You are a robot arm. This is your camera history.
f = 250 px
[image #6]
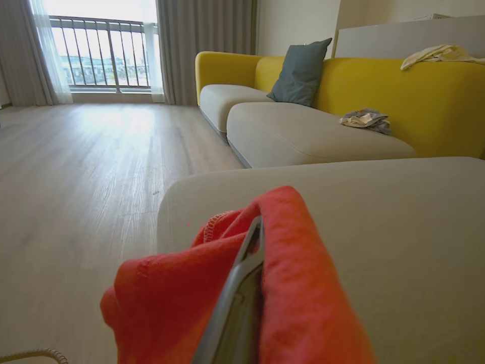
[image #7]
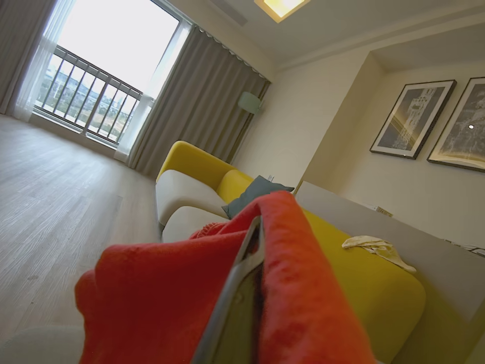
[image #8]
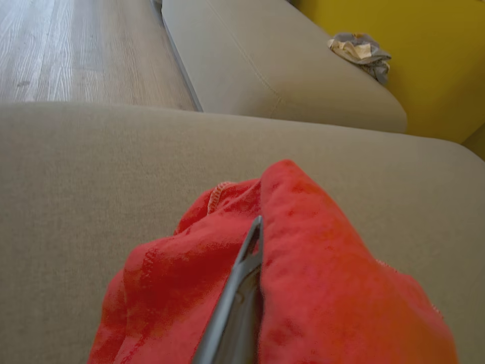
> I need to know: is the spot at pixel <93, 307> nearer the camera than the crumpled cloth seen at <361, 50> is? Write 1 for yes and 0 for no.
1
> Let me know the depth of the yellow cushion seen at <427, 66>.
roughly 0.672 m
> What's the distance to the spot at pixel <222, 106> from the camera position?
roughly 0.638 m
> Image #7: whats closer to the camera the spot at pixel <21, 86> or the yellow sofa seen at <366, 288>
the yellow sofa seen at <366, 288>
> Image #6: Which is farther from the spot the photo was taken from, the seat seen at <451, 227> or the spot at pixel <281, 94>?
the spot at pixel <281, 94>
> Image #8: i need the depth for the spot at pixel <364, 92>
roughly 0.674 m
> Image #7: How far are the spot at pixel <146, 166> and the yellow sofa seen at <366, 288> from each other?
roughly 2.910 m
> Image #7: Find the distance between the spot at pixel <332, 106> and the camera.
roughly 2.079 m
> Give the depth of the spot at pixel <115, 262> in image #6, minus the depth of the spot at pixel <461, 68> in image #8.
0.214 m
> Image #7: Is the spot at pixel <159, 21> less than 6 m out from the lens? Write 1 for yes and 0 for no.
1
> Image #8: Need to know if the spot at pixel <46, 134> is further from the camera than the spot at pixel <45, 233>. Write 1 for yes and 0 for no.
1
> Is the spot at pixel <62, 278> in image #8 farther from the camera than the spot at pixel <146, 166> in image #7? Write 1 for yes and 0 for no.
0
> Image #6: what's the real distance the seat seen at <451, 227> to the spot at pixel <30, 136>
roughly 2.460 m
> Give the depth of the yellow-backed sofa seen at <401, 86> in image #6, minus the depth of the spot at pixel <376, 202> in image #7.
-0.599 m
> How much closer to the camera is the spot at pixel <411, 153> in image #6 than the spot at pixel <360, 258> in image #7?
0.152 m
